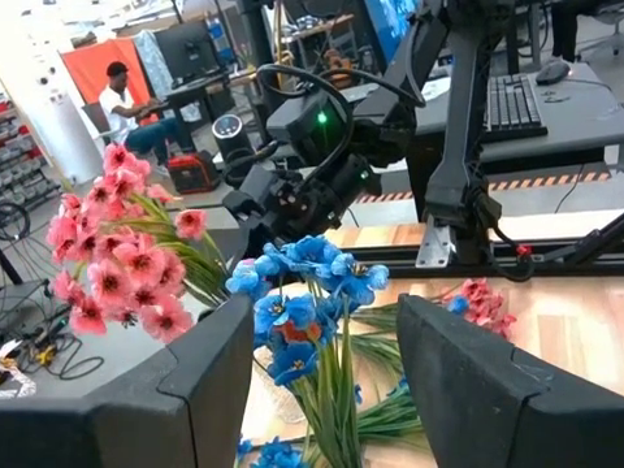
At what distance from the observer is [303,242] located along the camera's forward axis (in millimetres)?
277

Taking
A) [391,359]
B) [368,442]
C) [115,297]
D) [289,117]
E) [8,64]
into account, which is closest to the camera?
[115,297]

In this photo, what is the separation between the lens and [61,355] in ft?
7.738

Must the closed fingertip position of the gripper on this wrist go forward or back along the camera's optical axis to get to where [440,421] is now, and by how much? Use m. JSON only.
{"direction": "back", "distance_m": 0.026}

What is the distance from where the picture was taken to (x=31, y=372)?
7.469ft

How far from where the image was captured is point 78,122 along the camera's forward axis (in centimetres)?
525.5

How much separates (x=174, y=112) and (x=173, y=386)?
423.4 centimetres

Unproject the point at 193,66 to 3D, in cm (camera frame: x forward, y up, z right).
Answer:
(375.6, 151.4, -108.2)

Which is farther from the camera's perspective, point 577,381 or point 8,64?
point 8,64

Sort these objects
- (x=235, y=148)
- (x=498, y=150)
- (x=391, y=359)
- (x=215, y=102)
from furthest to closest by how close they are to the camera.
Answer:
1. (x=215, y=102)
2. (x=235, y=148)
3. (x=498, y=150)
4. (x=391, y=359)

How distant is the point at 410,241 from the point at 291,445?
0.424m

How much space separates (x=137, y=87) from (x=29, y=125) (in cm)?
168.6

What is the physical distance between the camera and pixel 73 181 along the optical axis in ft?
17.727

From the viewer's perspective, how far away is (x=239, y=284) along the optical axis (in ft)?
0.807

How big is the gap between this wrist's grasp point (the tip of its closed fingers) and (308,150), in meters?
0.330

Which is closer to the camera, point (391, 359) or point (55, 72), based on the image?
point (391, 359)

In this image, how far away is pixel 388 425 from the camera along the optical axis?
0.454m

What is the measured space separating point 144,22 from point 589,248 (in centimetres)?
555.2

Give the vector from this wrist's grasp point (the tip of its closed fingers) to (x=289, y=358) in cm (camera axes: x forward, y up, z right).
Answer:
(11.4, -4.6, -1.6)

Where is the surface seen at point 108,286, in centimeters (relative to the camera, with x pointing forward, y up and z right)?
(31.2, -4.0, -15.6)

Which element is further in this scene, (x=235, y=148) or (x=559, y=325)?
(x=235, y=148)

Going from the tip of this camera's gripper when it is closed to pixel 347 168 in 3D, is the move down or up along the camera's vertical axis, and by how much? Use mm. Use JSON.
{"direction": "up", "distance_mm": 90}

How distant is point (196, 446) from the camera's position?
0.060 metres

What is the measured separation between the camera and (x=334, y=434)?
0.904 ft

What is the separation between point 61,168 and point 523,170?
582.2cm

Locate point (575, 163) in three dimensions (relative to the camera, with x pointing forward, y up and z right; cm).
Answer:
(84.7, 13.9, 51.3)

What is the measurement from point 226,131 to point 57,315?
2064 millimetres
